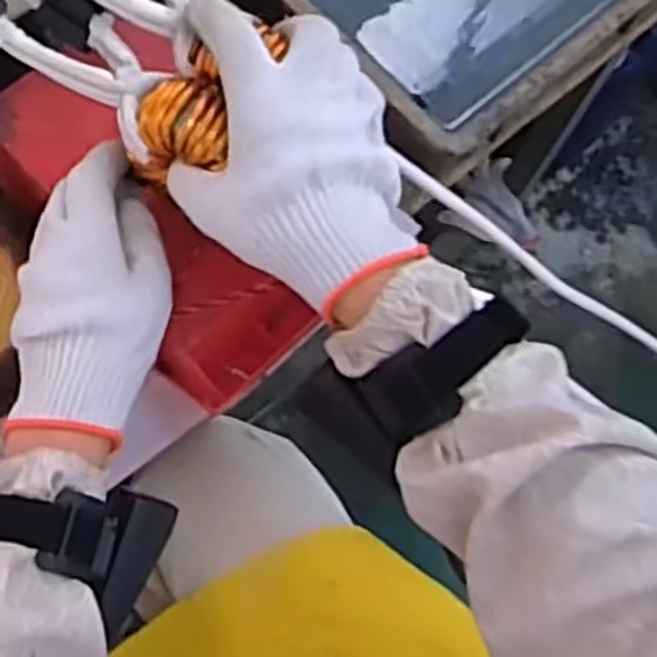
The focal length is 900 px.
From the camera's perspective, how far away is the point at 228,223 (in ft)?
1.352

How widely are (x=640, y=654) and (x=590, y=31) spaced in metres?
0.443

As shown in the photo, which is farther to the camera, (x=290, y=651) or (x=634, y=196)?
(x=634, y=196)

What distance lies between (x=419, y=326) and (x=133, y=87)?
0.634 feet

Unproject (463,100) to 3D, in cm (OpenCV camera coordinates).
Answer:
(9.3, -15.8, 61.9)

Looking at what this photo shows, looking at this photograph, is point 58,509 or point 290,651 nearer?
point 58,509

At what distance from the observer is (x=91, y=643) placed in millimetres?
386

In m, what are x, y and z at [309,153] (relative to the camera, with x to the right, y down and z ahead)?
(-0.009, -0.079, 0.397)

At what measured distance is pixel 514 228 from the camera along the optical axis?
135.6cm

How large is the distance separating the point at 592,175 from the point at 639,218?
110mm

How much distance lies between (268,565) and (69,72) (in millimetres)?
321

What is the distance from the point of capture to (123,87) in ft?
1.436

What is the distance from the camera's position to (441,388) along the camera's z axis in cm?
38.3

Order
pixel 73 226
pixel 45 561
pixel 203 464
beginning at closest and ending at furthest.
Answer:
1. pixel 45 561
2. pixel 73 226
3. pixel 203 464

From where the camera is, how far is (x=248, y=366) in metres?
0.541

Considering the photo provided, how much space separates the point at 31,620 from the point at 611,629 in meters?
0.225

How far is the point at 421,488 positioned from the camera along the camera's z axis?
0.389 meters

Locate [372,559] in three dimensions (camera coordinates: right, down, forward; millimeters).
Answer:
(26, 138, 555)

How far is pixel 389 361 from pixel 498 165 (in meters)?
1.030

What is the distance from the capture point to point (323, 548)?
56.4 centimetres

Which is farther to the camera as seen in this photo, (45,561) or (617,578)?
(45,561)

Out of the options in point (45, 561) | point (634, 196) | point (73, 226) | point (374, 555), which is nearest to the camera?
point (45, 561)

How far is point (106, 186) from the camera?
17.76 inches
